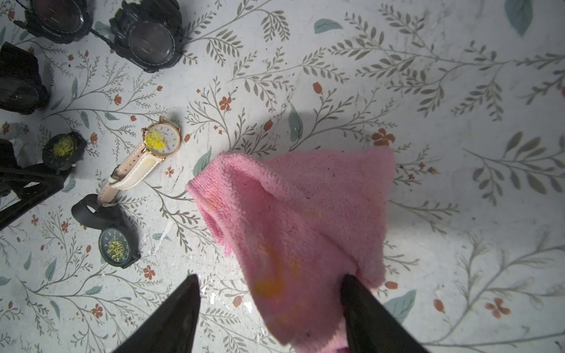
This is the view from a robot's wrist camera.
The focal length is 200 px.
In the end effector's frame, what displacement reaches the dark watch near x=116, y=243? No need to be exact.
left: 0.16 m, down: 0.06 m, forward: 0.09 m
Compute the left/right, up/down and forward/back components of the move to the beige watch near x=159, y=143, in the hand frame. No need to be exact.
left: 0.11 m, up: 0.03 m, forward: 0.12 m
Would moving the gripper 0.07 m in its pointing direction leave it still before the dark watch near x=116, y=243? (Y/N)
Y
